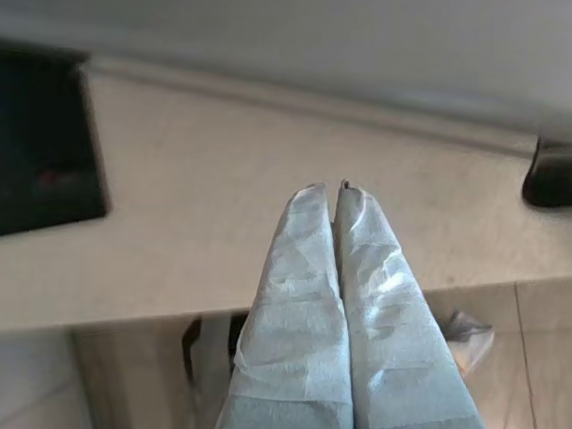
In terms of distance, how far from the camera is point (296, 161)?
41.2 centimetres

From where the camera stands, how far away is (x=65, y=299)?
1.623ft

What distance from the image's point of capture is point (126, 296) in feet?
1.55

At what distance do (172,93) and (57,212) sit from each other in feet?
0.55

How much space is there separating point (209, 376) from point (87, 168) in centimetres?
22.3

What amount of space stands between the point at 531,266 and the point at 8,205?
1.574 ft

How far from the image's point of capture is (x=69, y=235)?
19.05 inches

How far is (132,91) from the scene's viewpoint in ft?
1.47

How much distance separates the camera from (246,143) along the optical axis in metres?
0.42

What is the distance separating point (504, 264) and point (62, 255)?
39.8cm

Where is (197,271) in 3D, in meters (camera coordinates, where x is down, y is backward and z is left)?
(0.051, -0.448, 0.080)

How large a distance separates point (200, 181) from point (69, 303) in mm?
191

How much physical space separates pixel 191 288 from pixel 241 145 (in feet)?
0.45

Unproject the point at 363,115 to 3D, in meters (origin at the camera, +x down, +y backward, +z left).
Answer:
(-0.076, -0.394, -0.060)

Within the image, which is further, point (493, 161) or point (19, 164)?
point (19, 164)

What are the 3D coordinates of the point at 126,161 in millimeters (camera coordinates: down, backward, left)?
(-48, -457, 145)

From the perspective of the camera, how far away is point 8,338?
1.717 feet

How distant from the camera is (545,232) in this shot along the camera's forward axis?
36.5 cm

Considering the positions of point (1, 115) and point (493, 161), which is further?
point (1, 115)

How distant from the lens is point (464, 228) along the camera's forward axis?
15.02 inches
